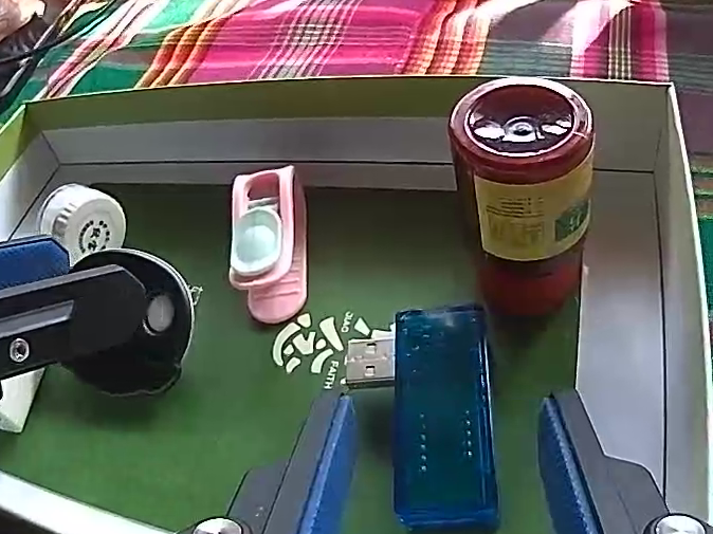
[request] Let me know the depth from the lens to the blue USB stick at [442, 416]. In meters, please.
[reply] About 0.14 m.
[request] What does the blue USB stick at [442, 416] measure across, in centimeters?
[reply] About 2 cm.
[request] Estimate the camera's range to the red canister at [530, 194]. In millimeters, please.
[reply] About 134 mm.
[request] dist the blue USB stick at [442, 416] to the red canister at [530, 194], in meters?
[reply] About 0.05 m.
